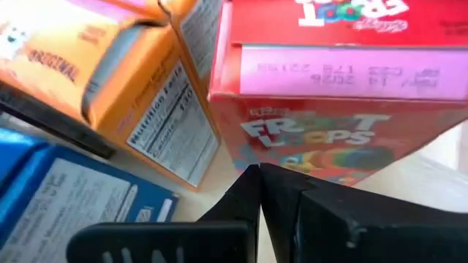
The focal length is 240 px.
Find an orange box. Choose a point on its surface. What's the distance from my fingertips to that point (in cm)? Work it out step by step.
Where the fingertips would meet: at (257, 175), depth ~ 11.0 cm
Orange box: at (93, 58), depth ~ 6.7 cm
Ahead = object depth - fingertip depth = 6.7 - 11.0 = -4.3 cm
Right of the fingertips ~ -5.1 cm
Down from the fingertips ~ -4.1 cm
Straight-line distance = sqrt(ahead**2 + right**2 + down**2) = sqrt((-4.3)**2 + (-5.1)**2 + (-4.1)**2) = 7.8 cm
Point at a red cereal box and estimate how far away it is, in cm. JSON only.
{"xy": [340, 76], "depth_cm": 6.6}
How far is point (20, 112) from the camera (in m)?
0.117
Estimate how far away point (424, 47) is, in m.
0.066
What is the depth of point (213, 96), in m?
0.068
